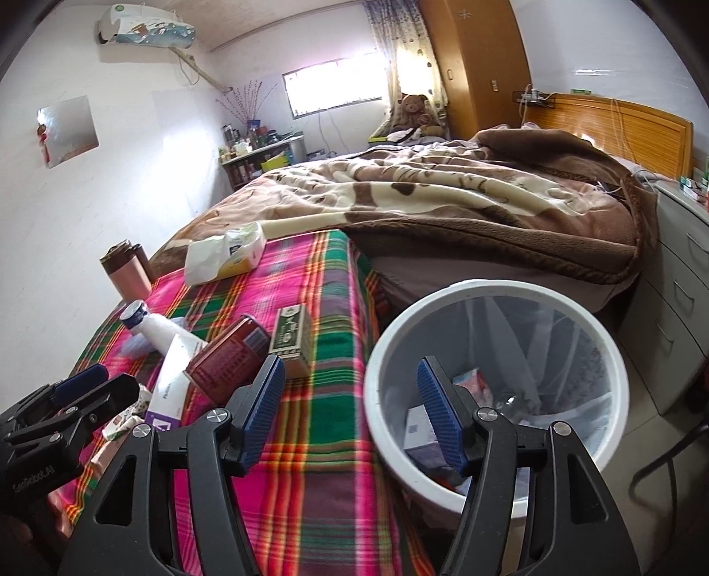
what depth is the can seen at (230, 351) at 22.4 cm
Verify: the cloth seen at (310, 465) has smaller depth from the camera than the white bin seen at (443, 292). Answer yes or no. Yes
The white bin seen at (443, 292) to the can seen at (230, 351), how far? 22.4 cm
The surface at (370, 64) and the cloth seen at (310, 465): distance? 293.5 cm
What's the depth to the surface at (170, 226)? 158.5 cm
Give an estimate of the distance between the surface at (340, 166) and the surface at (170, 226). 128.8 cm
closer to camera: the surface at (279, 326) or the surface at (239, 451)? The surface at (239, 451)
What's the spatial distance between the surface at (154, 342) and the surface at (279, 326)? 18.0 cm
